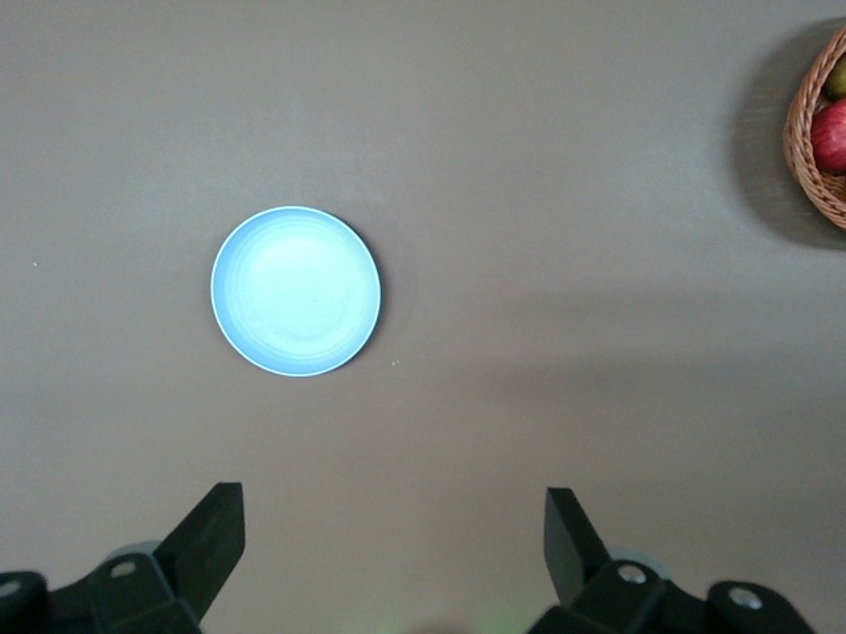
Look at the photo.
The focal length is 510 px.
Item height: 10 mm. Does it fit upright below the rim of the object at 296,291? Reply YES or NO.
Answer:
YES
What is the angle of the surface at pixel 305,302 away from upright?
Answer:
About 89°
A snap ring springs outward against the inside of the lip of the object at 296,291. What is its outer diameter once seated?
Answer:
About 186 mm
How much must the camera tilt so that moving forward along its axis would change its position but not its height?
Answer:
About 82°
